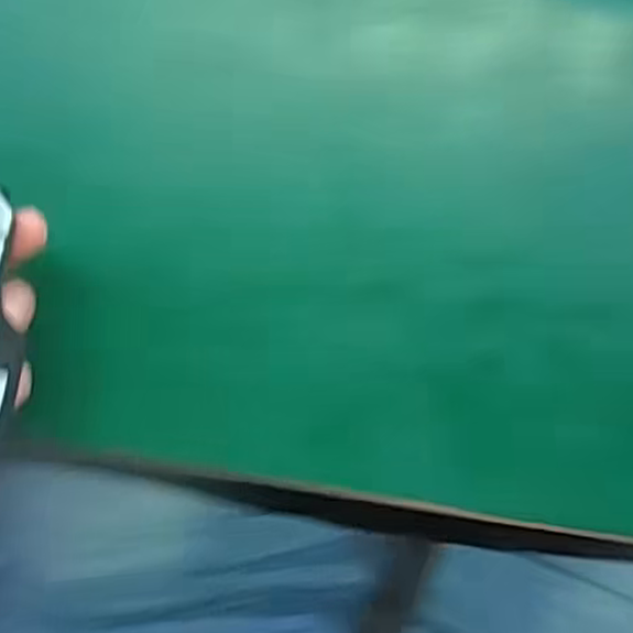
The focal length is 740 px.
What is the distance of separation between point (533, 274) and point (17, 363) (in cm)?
22.2

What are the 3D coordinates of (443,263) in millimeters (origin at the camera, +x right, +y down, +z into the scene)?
(60, -27, 344)

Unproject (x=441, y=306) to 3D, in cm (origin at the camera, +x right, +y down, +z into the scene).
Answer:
(5.9, -0.7, 34.4)

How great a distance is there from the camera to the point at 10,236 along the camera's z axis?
0.264m

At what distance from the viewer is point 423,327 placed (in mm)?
346

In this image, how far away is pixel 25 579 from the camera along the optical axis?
0.424 metres

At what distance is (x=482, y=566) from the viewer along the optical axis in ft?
1.517

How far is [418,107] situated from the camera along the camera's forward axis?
33.5 centimetres

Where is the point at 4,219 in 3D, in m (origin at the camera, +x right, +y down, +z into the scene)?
(-0.110, -0.037, 0.265)

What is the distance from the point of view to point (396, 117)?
0.339 metres

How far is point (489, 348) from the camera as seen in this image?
0.337m

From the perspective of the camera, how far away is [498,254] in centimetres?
33.6

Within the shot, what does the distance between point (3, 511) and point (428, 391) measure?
9.54 inches

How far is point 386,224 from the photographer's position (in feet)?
1.144
